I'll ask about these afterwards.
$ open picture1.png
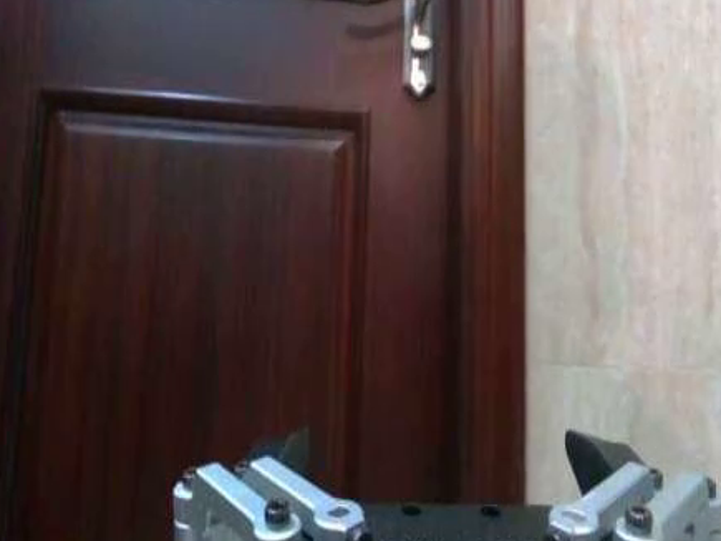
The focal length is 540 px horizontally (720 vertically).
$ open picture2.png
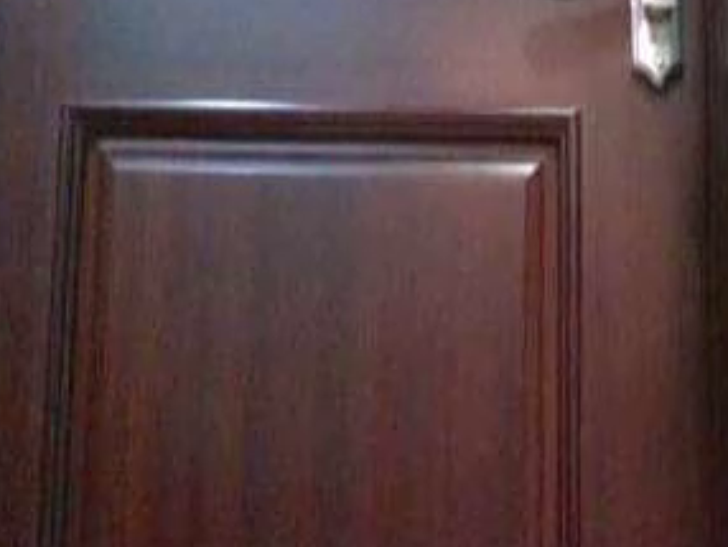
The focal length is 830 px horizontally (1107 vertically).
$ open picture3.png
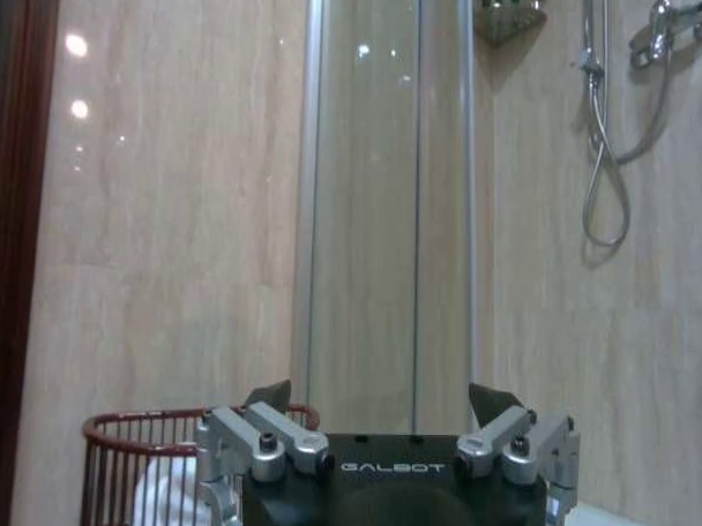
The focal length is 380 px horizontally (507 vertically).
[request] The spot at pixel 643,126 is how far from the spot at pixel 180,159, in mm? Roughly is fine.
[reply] ~1271 millimetres
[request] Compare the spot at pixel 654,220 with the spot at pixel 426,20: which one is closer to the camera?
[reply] the spot at pixel 426,20
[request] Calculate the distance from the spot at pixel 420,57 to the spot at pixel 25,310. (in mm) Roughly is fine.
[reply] ~738 millimetres
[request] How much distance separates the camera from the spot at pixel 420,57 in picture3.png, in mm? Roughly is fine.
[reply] ~680 millimetres
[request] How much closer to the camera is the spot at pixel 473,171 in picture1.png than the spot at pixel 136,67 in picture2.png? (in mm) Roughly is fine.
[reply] 126 millimetres
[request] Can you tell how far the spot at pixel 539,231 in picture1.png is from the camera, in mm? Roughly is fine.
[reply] ~630 millimetres
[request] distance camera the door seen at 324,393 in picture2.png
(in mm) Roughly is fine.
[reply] ~694 millimetres
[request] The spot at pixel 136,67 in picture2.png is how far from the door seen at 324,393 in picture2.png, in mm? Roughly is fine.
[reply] ~264 millimetres
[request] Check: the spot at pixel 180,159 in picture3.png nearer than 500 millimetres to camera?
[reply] no
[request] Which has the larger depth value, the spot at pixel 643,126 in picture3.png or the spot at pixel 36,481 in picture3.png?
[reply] the spot at pixel 643,126 in picture3.png
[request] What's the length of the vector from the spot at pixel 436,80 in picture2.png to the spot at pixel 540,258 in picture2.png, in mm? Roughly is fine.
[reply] ~146 millimetres
